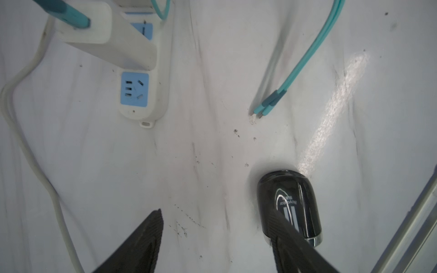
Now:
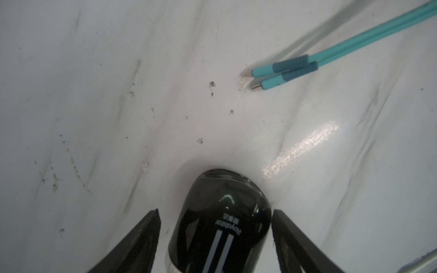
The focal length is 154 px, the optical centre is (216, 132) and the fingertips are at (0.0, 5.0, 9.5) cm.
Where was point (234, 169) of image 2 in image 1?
[275, 169]
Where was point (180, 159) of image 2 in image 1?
[241, 181]
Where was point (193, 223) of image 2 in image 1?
[269, 211]
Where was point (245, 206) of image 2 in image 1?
[292, 187]
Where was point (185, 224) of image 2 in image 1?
[265, 214]
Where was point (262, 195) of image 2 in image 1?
[299, 176]
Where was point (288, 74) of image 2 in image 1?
[272, 102]
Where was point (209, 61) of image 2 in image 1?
[227, 120]
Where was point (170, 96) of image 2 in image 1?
[217, 151]
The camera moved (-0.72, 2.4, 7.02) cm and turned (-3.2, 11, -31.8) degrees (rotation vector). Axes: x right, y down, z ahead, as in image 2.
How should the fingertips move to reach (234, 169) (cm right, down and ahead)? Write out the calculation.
Match in image 1: (275, 169)
Lens distortion: small, but non-square pixels can throw off triangulation
Depth ~ 11.6 cm
Right of the camera ~ 1.4 cm
Down from the camera ~ 2.6 cm
Offset = (right, down, depth) - fingertips = (1.4, 2.6, 11.6) - (0.0, 5.0, 9.5) = (1.4, -2.4, 2.1) cm
Would the fingertips close on that exact spot? no
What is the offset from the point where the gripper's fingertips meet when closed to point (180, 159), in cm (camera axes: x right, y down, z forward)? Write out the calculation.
Match in image 1: (241, 181)
Lens distortion: small, but non-square pixels can throw off triangulation
Depth ~ 11.6 cm
Right of the camera = (x - centre x) * depth / focal length = (180 - 216) * 11.6 / 154 = -2.7 cm
Down from the camera = (y - centre y) * depth / focal length = (159 - 132) * 11.6 / 154 = 2.0 cm
Offset = (right, down, depth) - fingertips = (-2.7, 2.0, 11.6) - (0.0, 5.0, 9.5) = (-2.7, -3.0, 2.1) cm
Would the fingertips close on that exact spot? no
